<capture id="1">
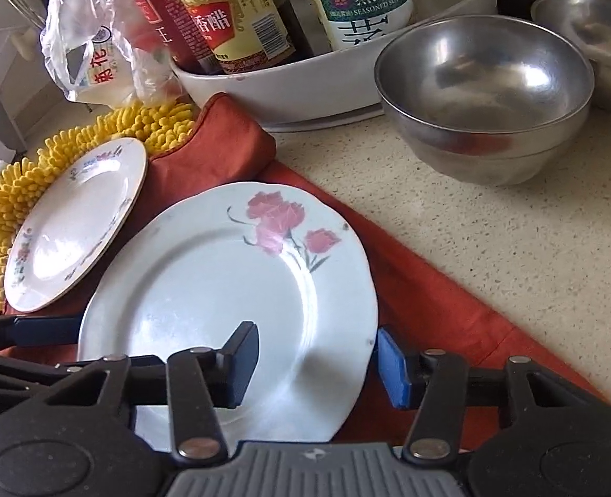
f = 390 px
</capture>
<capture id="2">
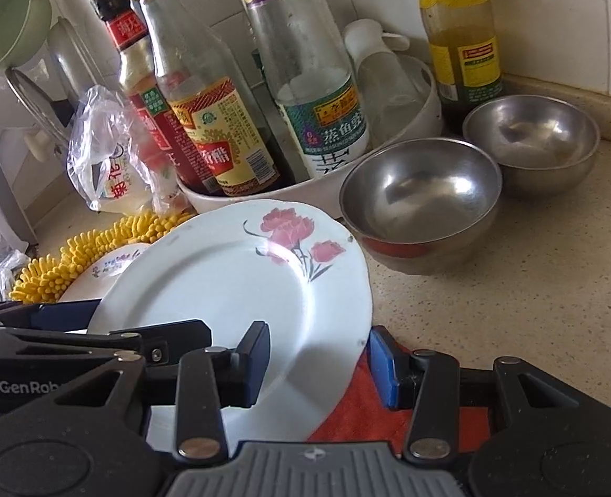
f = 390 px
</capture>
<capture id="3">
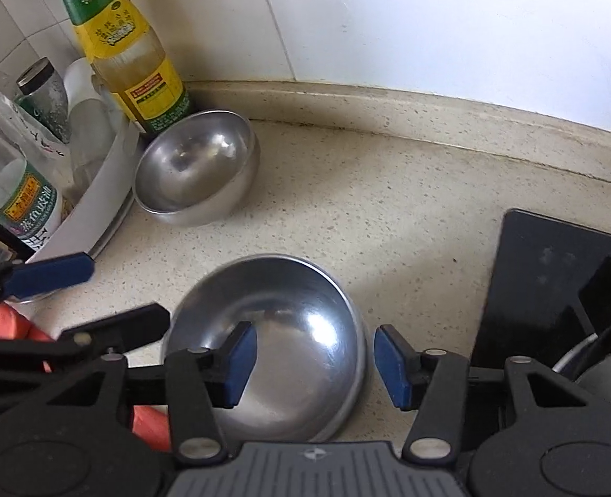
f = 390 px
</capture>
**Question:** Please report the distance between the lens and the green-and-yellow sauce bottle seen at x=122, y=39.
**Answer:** 11.2 in

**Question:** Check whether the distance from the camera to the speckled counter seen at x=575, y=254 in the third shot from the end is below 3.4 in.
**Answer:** no

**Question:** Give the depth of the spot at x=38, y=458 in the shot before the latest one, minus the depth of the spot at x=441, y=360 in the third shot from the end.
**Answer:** -1.7 in

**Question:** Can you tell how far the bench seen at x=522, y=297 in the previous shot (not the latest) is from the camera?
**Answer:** 9.3 in

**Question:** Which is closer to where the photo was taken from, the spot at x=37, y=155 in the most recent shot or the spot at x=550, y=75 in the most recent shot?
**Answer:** the spot at x=550, y=75 in the most recent shot

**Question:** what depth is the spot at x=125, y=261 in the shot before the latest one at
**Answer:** 15.6 in

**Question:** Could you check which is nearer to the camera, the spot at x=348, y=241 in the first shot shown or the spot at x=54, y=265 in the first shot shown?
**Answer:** the spot at x=348, y=241 in the first shot shown

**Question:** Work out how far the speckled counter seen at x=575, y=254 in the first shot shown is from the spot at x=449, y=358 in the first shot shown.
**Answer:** 4.7 in

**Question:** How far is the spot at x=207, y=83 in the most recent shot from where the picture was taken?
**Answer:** 15.7 in

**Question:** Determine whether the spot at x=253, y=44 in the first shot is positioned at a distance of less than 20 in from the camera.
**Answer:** yes

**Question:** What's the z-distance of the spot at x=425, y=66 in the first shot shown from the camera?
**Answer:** 7.9 in

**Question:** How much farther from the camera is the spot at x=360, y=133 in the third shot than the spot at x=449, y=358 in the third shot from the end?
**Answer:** 10.5 in

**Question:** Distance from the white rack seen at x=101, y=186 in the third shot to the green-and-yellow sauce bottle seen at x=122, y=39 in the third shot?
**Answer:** 5.5 in

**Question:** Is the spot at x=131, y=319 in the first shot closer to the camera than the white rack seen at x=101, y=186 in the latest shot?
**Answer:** yes

